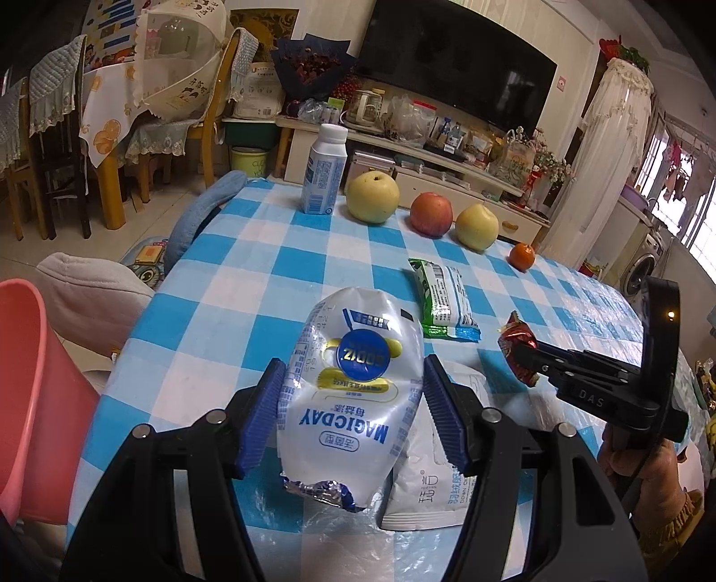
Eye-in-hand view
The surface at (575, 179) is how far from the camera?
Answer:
128.8 centimeters
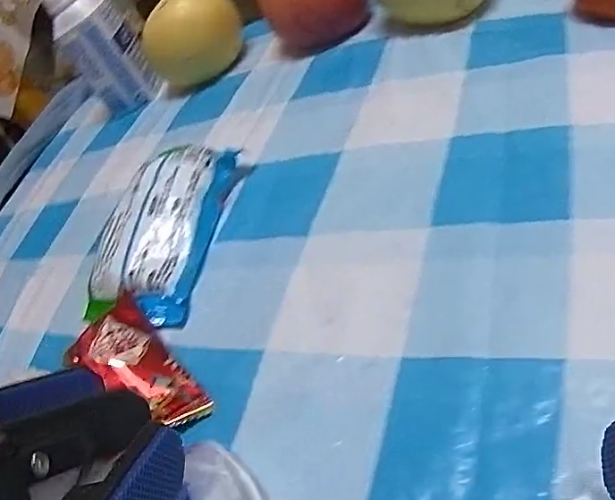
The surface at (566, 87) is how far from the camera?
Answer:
23.3 centimeters
